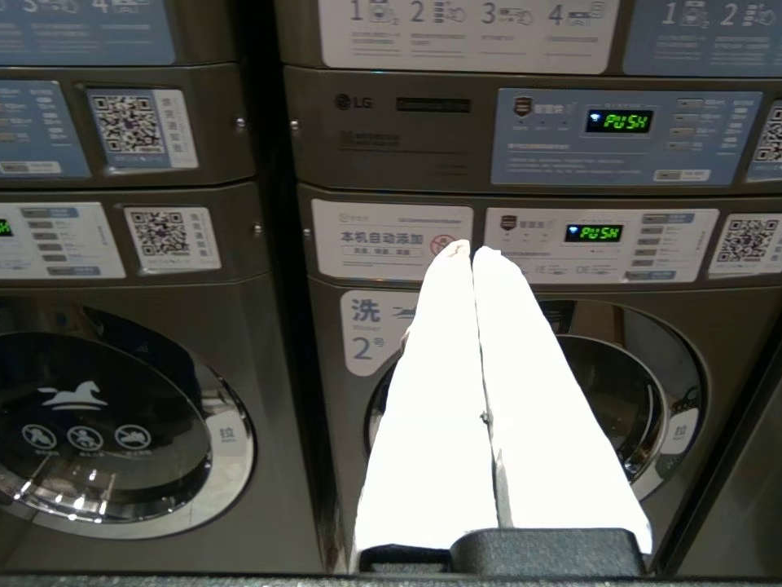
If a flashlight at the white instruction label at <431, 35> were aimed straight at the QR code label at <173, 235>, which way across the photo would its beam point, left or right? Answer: left
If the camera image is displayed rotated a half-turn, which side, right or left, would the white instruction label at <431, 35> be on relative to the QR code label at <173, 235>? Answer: left
